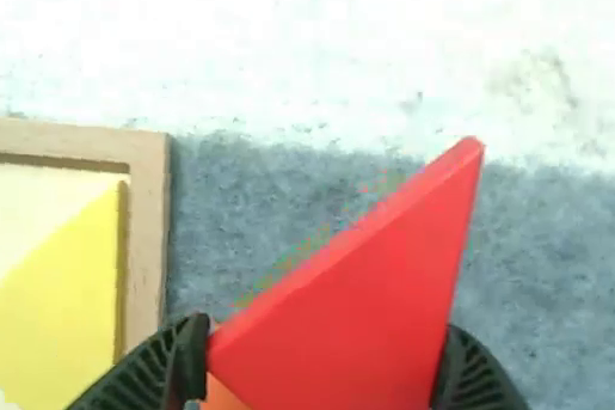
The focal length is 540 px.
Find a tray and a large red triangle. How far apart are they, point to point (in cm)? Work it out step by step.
Tray: pixel (148, 231), depth ≈ 14.5 cm
Large red triangle: pixel (361, 314), depth ≈ 10.9 cm
Gap in the image plane ≈ 5.4 cm
Depth gap = 14.5 - 10.9 = 3.6 cm
Distance = √(gap in the image plane² + depth gap²) = √(5.4² + 3.6²) = 6.5 cm
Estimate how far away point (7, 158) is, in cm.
14.6
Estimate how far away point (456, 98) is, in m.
0.14
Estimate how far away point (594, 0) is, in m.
0.14
